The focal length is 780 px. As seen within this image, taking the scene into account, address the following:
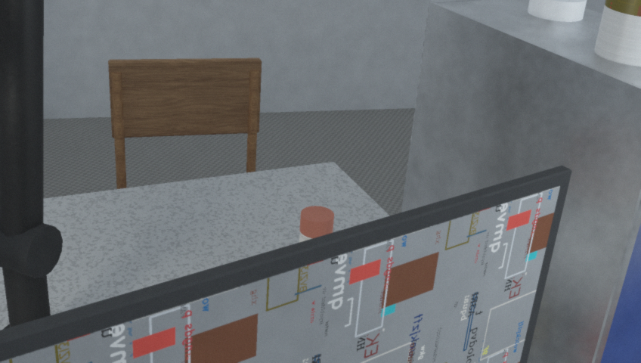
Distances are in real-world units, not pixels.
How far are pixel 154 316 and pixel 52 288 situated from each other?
2.667ft

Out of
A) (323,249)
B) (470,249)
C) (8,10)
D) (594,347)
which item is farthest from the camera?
(8,10)

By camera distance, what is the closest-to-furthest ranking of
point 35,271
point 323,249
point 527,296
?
point 323,249 → point 527,296 → point 35,271

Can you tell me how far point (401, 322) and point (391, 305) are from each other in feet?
0.054

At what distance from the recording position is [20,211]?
0.844 metres

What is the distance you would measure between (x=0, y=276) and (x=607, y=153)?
0.840 m

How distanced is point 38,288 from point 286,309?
1.979 ft

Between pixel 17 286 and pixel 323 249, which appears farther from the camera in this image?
pixel 17 286

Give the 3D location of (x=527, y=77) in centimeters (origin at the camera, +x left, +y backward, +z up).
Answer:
(-18.3, -69.0, 9.2)

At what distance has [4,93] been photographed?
2.629ft

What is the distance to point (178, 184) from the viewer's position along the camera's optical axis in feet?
4.544

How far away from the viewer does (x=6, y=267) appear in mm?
868

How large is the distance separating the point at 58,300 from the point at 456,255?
76.2 centimetres

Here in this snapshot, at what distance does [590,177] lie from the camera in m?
0.644

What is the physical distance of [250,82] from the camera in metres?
2.223

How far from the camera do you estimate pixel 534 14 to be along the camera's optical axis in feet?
2.534

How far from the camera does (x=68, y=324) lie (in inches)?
12.05

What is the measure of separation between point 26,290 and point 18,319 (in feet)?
0.140

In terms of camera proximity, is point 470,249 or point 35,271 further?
point 35,271

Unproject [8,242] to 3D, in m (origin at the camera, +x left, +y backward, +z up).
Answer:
(0.340, -0.851, -0.066)

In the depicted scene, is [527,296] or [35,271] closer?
[527,296]

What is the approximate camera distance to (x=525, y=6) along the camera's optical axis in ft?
2.655

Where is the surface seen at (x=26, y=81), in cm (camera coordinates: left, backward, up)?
(30.1, -80.0, 10.3)
